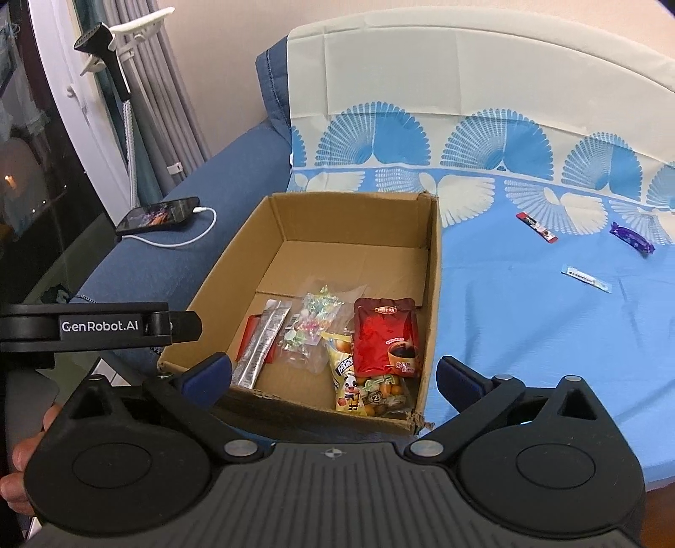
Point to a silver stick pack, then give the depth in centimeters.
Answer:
(262,342), 40.3 centimeters

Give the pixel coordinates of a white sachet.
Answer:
(587, 278)

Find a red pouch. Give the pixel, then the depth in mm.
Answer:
(386, 337), 360 mm

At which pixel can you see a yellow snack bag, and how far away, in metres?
(348, 388), 0.310 metres

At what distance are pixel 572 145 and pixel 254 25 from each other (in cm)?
94.6

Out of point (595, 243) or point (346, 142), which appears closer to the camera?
point (595, 243)

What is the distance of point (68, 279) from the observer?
1.02m

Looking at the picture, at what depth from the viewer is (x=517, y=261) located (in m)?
0.48

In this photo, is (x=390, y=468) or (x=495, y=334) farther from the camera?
(x=495, y=334)

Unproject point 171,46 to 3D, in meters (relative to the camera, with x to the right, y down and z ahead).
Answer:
(-0.586, -0.842, 0.777)

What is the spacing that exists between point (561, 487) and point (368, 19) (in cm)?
81.7

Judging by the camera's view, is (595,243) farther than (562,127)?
No

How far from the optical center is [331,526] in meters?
0.04

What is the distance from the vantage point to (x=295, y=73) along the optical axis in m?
0.64

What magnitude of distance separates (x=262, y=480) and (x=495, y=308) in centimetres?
46.0

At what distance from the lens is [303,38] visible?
0.60 metres

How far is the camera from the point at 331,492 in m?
0.04

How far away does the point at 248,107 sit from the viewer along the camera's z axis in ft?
3.07

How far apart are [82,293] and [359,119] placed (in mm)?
660

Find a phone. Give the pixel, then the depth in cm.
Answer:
(158, 215), 46.6 cm

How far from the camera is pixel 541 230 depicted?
0.52 meters

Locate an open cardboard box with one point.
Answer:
(433,261)

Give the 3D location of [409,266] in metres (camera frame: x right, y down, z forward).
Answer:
(0.116, -0.025, 0.488)
